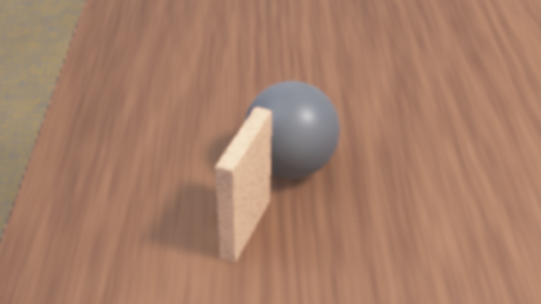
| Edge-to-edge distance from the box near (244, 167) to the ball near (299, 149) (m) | 0.007 |
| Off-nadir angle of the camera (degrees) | 51 |
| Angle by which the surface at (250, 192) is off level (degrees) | 90 |
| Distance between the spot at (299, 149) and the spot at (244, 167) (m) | 0.062 |
